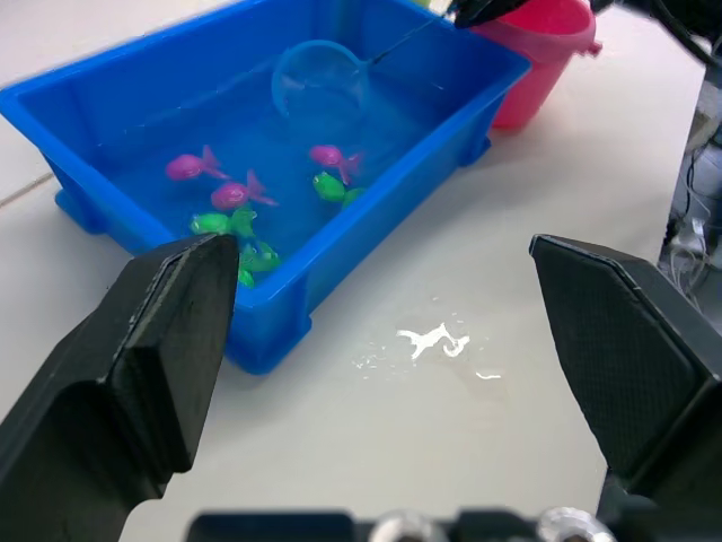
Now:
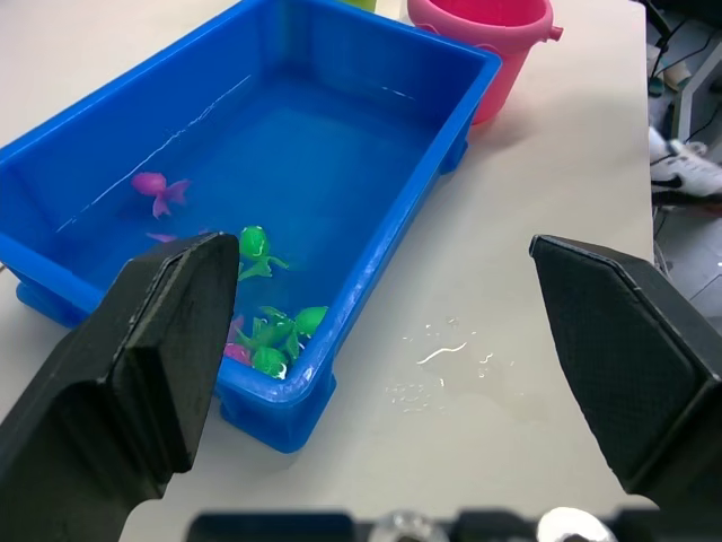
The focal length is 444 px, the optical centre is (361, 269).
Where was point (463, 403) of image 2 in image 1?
[428, 373]
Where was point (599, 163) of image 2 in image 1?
[622, 185]
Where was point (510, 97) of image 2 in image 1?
[544, 108]
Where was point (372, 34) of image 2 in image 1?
[416, 25]
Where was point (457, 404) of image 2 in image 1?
[422, 373]
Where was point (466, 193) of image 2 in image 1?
[479, 189]
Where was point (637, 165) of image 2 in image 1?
[662, 194]
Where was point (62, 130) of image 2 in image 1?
[116, 60]
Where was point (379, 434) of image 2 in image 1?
[343, 382]
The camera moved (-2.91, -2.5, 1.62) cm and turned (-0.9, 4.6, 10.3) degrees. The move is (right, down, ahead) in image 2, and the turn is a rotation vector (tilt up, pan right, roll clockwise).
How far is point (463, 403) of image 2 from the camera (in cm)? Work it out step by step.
Match in image 1: (428, 373)
Lens distortion: small
Corrected for the turn = (428, 373) rotated by (0.9, -4.6, -10.3) degrees = (409, 354)
Shift in x = 409 − 463 = -54 px
Pixels from centre = 409 − 361 = 48 px
Depth = (focal length × move right − pixels from centre × move ahead) ÷ shift = (444 × (-2.91) − 48 × 1.62) ÷ (-54) = (-1292.04 − 77.76) ÷ (-54) = -1369.8 ÷ (-54) = 25.4 cm
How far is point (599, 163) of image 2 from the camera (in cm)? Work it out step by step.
Match in image 1: (622, 185)
Lens distortion: small
Corrected for the turn = (622, 185) rotated by (0.9, -4.6, -10.3) degrees = (558, 141)
Shift in x = 558 − 599 = -41 px
Pixels from centre = 558 − 361 = 197 px
Depth = (focal length × move right − pixels from centre × move ahead) ÷ shift = (444 × (-2.91) − 197 × 1.62) ÷ (-41) = (-1292.04 − 319.14) ÷ (-41) = -1611.18 ÷ (-41) = 39.3 cm
